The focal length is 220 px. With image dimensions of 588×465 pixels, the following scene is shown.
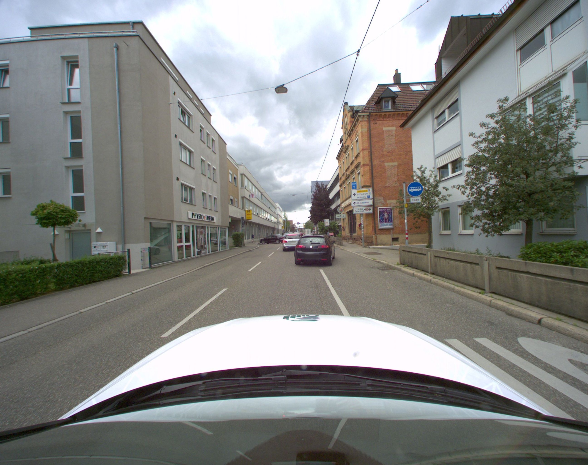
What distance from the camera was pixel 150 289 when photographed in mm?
7267

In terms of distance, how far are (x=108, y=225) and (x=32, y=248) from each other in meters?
4.00

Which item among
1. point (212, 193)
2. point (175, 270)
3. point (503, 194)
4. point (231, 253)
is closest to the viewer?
point (503, 194)

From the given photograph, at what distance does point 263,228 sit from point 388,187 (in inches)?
1794

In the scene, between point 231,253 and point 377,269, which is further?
point 231,253

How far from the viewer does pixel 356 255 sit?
44.9 feet

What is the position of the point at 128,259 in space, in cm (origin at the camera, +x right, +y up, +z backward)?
(-712, -119, -923)

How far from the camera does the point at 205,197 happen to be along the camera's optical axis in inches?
736

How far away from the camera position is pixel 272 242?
35190 millimetres

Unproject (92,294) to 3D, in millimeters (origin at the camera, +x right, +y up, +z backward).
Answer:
(-6130, -1849, -6547)

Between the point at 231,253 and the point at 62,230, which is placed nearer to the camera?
the point at 62,230

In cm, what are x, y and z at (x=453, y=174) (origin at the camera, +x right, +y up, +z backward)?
(788, 285, -1113)

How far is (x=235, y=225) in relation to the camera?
37809 millimetres

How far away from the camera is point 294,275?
7.77 metres

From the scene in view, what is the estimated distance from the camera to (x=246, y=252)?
816 inches

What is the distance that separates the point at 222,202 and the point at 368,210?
566 inches

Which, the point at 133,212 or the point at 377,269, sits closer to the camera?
the point at 377,269

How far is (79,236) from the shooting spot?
1137 cm

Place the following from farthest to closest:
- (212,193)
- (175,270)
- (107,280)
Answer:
(212,193)
(175,270)
(107,280)

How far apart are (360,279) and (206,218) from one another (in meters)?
15.0

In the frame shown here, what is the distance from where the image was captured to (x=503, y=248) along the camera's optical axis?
27.9ft

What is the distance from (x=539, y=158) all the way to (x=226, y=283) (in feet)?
31.7

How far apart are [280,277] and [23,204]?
14.1 meters
